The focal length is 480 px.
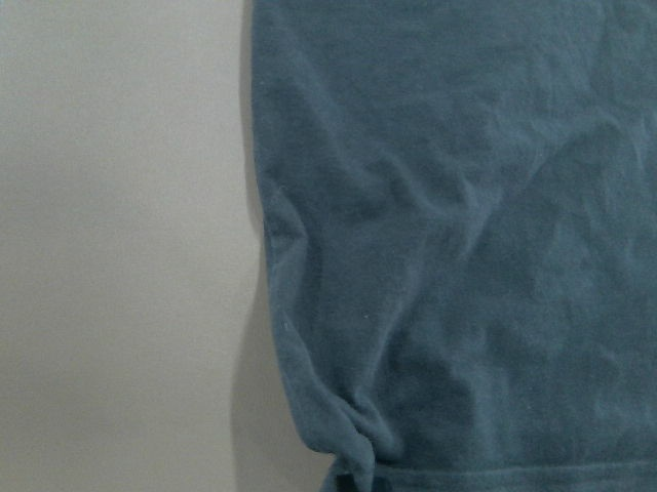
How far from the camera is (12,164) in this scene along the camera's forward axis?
0.596 ft

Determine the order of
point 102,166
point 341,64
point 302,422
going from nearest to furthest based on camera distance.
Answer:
point 302,422 < point 102,166 < point 341,64

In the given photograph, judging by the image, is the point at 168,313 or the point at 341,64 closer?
the point at 168,313

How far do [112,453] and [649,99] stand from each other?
0.953 feet

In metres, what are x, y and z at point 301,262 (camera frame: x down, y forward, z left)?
(0.006, 0.189, 0.011)

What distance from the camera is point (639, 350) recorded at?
211 millimetres

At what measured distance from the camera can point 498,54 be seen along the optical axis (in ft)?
0.740

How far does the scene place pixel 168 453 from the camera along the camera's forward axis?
17.1 cm

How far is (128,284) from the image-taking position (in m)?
0.180

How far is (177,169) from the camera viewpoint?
19.3cm

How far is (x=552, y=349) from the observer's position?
7.94 inches

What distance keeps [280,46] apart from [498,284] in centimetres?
14.1

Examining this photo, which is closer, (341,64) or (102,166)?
(102,166)

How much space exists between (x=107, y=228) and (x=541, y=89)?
20.4 centimetres

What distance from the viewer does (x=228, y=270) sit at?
0.189m

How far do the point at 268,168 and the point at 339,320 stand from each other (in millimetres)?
69

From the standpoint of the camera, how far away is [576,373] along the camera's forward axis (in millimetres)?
202

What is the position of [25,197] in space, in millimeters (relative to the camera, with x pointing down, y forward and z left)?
(-19, 180, 115)

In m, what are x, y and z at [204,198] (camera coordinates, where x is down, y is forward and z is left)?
(-0.020, 0.193, 0.050)

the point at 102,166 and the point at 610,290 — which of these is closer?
the point at 102,166

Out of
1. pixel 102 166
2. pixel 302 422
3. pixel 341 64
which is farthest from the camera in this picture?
pixel 341 64

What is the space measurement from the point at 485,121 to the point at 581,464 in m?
0.150

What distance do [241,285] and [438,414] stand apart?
9.0 centimetres
